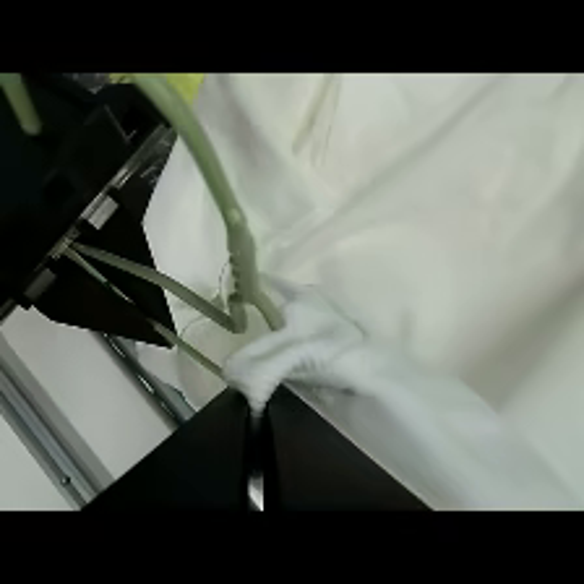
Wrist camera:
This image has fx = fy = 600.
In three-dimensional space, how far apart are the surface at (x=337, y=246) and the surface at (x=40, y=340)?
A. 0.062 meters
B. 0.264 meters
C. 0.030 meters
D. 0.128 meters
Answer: B. 0.264 meters
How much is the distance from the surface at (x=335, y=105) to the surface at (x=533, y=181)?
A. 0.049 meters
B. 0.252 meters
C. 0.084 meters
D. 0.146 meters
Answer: D. 0.146 meters
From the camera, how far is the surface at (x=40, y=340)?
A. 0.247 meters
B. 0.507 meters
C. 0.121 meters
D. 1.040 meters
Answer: B. 0.507 meters
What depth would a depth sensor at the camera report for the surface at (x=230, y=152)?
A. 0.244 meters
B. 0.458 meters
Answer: B. 0.458 meters
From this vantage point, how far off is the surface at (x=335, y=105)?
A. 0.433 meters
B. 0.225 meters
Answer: A. 0.433 meters
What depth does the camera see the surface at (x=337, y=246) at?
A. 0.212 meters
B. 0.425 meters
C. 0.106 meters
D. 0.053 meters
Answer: B. 0.425 meters
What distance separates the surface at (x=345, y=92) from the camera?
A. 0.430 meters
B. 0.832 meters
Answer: A. 0.430 meters
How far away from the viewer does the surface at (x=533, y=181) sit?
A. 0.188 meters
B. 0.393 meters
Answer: B. 0.393 meters
